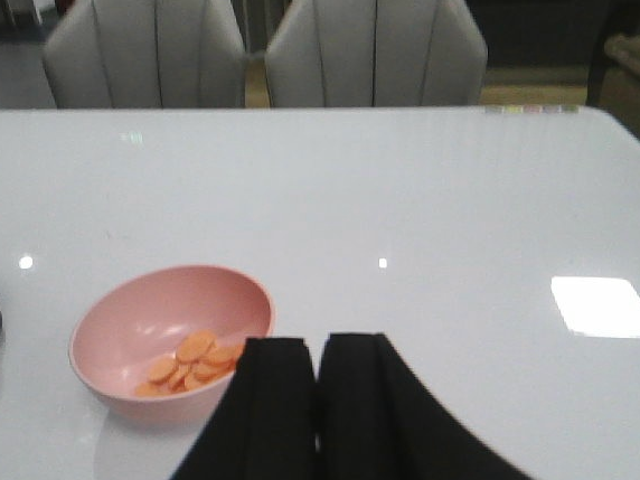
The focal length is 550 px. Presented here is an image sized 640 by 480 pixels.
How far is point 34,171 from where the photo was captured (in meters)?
0.716

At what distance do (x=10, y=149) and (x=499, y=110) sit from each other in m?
0.718

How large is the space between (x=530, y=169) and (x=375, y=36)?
656mm

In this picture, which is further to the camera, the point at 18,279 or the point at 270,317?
the point at 18,279

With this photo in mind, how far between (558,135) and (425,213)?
277mm

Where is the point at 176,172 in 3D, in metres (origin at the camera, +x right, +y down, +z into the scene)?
(-0.184, -0.086, 0.698)

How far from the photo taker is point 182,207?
2.041ft

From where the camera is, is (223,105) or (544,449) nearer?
(544,449)

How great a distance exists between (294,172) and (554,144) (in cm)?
34.0

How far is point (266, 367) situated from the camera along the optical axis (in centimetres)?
9.9

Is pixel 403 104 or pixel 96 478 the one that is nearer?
pixel 96 478

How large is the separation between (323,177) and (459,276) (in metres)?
0.238

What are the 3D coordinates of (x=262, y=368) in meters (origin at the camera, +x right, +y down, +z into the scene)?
(-0.010, 0.023, 0.098)

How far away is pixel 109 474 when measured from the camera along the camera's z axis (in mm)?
344

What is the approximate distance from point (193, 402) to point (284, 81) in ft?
3.074

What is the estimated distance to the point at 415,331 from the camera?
0.442m

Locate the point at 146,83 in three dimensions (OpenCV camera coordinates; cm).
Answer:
(-41.3, -37.2, 129.2)

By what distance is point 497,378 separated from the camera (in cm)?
40.1

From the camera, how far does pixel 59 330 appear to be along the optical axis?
45.4 cm

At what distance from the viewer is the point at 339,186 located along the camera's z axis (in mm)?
653

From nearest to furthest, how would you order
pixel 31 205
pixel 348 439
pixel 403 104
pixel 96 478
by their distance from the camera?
pixel 348 439
pixel 96 478
pixel 31 205
pixel 403 104

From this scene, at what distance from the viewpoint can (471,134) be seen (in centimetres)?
76.4

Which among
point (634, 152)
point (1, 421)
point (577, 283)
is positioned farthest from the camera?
point (634, 152)
